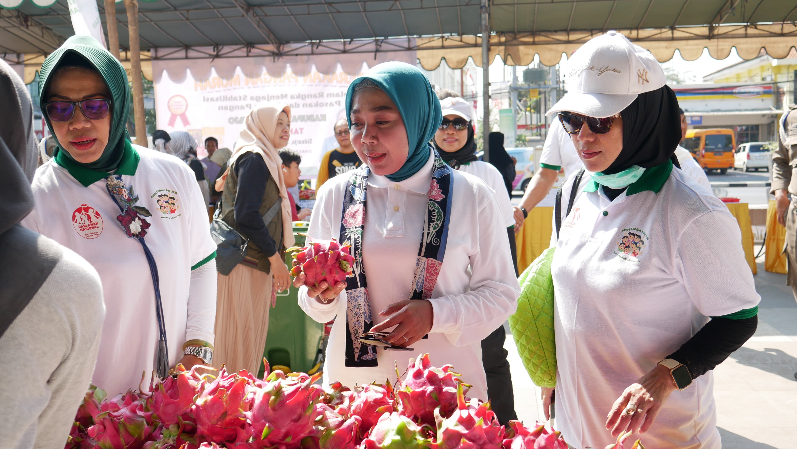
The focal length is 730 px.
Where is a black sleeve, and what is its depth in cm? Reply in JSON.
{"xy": [252, 201], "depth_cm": 282.5}
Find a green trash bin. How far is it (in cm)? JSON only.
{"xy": [292, 328], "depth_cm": 330.6}
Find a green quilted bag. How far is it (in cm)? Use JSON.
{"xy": [539, 309], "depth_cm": 177.7}
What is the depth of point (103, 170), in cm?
170.3
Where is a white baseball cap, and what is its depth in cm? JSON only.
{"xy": [607, 77], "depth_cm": 159.5}
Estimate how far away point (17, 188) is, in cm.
100.6
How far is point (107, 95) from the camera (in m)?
1.700
